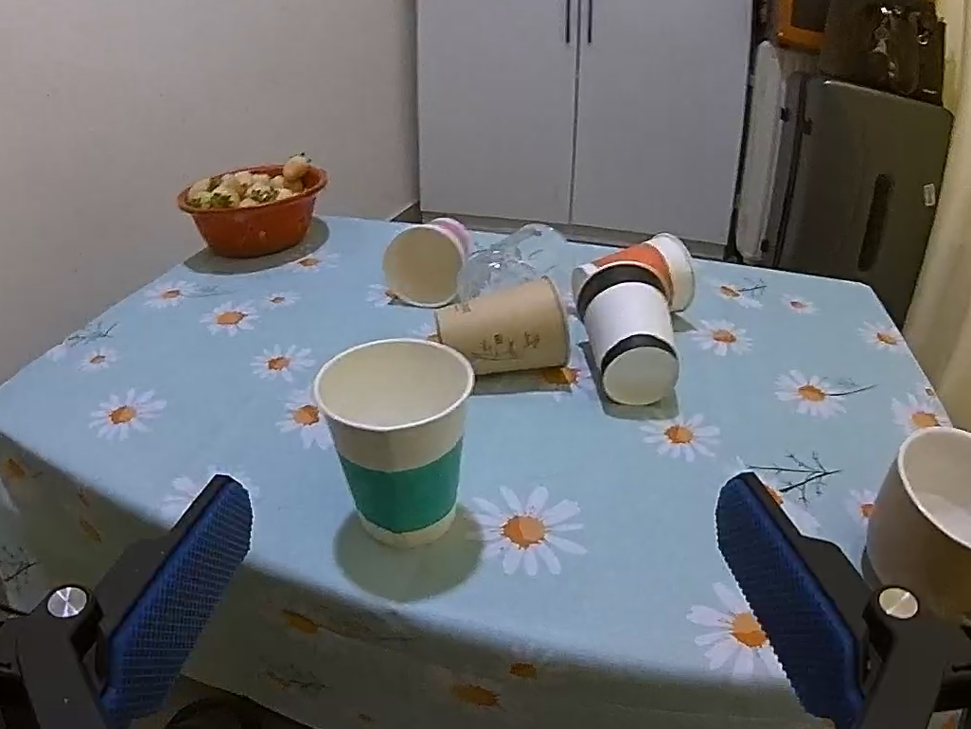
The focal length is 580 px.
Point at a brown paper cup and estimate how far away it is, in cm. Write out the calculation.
Location: (515, 328)
Opposite edges: (491, 292), (514, 370)
Size in the image = sqrt((514 - 491)^2 + (370 - 292)^2) = 81 px
True size: about 5.7 cm
Distance from the camera = focal length * true size / size in the image = 580 * 5.7 / 81 = 40.8 cm
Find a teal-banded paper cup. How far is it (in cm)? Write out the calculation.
Location: (389, 400)
Opposite edges: (372, 534), (401, 339)
Size in the image = sqrt((401 - 372)^2 + (534 - 339)^2) = 197 px
True size: about 10.3 cm
Distance from the camera = focal length * true size / size in the image = 580 * 10.3 / 197 = 30.3 cm
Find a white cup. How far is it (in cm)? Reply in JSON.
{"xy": [957, 515], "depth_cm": 24.8}
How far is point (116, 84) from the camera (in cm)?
72.4
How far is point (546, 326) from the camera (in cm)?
40.0
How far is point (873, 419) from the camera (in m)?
0.367
